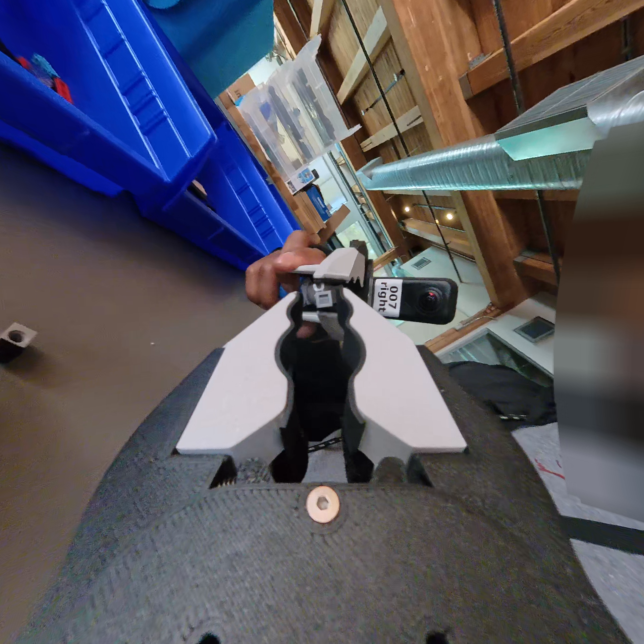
Tell me: the spot at (495, 198) or the spot at (354, 43), which is nearer the camera? Answer in a sentence.
When the spot at (495, 198) and the spot at (354, 43) are compared by distance to the camera, the closer is the spot at (495, 198).
Is the spot at (168, 149) in front of the spot at (471, 323), as seen from the camera?
Yes.
How much more remote from the camera is the spot at (520, 285) than the spot at (406, 472)? Use cm. Answer in a sentence.
Along the viewing axis, the spot at (520, 285) lies beyond the spot at (406, 472) by 414 centimetres.
Along the viewing direction, how far away is the spot at (98, 94)? Use cm. Answer in a sentence.
The spot at (98, 94) lies at roughly 24 centimetres from the camera.
